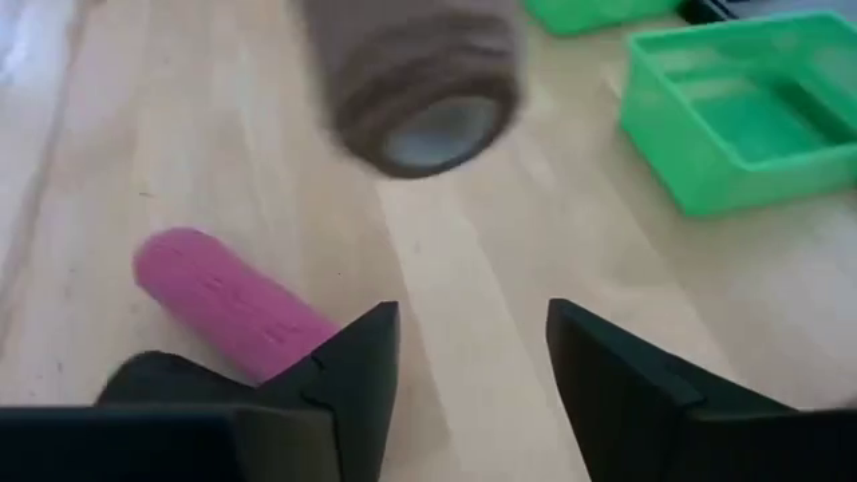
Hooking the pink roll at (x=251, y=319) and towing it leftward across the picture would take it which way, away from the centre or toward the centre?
away from the centre
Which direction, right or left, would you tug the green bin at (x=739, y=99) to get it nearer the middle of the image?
left
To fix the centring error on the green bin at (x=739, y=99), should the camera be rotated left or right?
right
